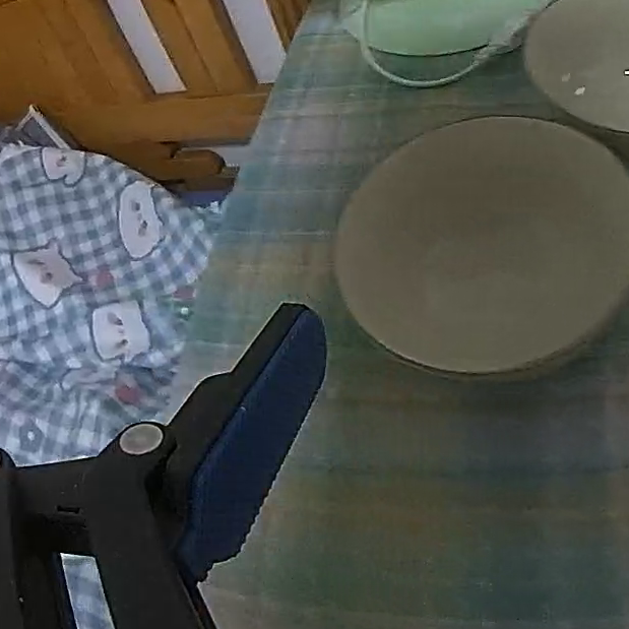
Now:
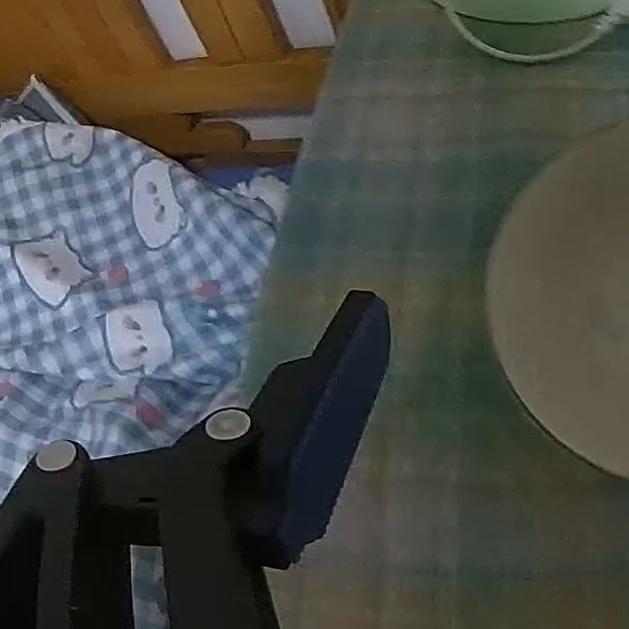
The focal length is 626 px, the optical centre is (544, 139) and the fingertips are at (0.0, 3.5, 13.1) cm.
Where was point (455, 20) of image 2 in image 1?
[367, 54]
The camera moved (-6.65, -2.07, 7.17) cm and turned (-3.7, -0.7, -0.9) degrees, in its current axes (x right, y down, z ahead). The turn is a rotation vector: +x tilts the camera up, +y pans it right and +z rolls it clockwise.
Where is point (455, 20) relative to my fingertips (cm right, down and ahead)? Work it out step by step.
Match in image 1: (367, 54)
Lens distortion: too large to triangulate
Estimated depth ≈ 34.1 cm
Right of the camera ≈ -5.0 cm
Down from the camera ≈ -6.6 cm
Offset = (right, down, depth) - fingertips = (-5.0, -6.6, 34.1) - (0.0, 3.5, 13.1) = (-5.0, -10.1, 21.0) cm
Would the fingertips close on that exact spot? no
